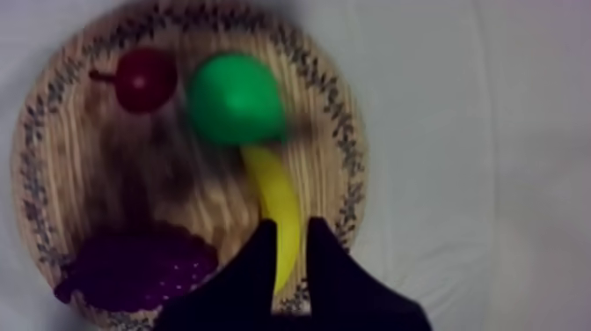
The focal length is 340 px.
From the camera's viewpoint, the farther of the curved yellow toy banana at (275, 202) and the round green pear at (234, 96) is the curved yellow toy banana.
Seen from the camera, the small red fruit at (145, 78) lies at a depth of 19.6cm.
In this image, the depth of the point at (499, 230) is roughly 42.8cm.
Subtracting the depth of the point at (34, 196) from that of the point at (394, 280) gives 16.0cm.
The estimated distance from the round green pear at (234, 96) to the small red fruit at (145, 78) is 6.0cm.
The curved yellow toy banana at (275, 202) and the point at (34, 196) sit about 19.1cm from each other.
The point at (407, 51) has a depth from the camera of 32.0cm.
